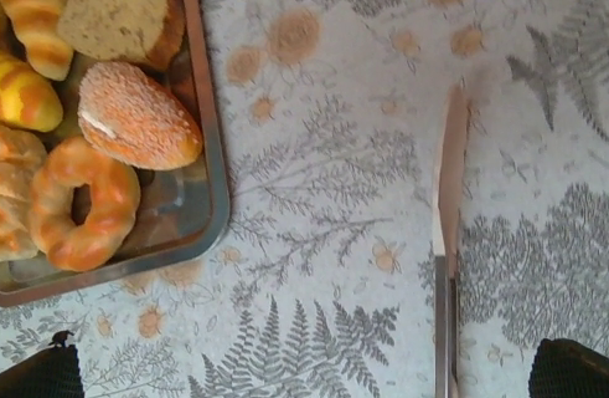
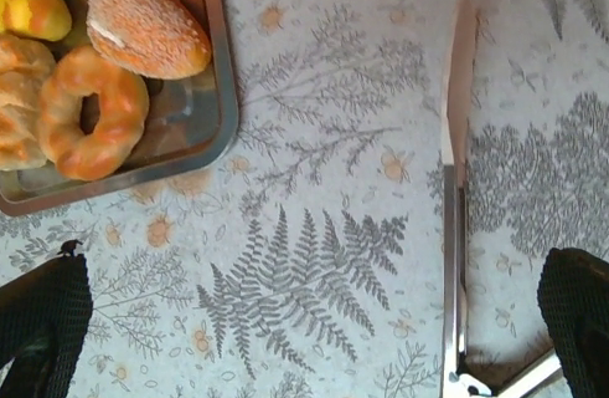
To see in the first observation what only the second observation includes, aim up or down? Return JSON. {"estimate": "down"}
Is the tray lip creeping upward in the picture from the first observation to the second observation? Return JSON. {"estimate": "yes"}
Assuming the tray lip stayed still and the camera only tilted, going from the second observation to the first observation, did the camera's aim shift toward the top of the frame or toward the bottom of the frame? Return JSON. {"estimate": "toward the top of the frame"}
